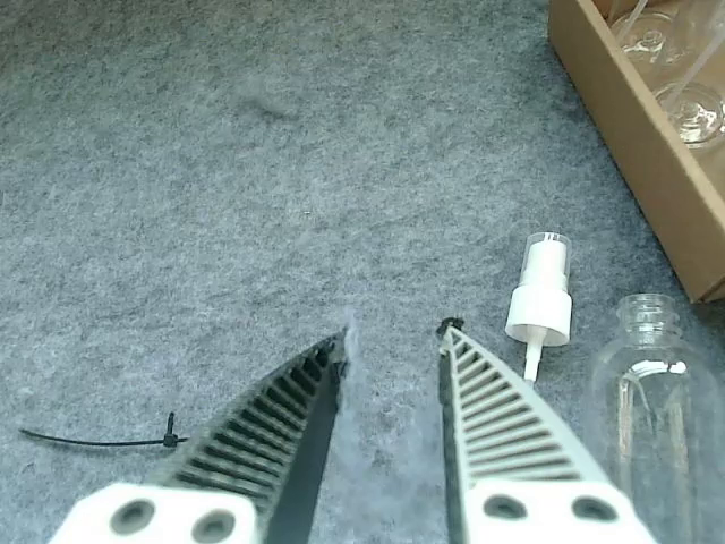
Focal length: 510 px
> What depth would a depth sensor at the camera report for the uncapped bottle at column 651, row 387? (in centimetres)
18.9 cm from the camera.
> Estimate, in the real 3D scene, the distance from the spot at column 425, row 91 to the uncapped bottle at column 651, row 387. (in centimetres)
About 17.2 cm.
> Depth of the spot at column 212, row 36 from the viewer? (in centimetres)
Somewhere near 31.2 cm.
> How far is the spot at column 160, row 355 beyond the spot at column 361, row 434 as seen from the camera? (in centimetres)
The gap is 3.1 cm.
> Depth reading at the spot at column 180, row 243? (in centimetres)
It's 25.5 cm away.
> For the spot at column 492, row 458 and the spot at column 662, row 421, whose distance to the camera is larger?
Farther: the spot at column 662, row 421
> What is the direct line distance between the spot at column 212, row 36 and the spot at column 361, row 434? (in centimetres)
They're about 25.1 cm apart.
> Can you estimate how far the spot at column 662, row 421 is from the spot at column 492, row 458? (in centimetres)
About 12.9 cm apart.
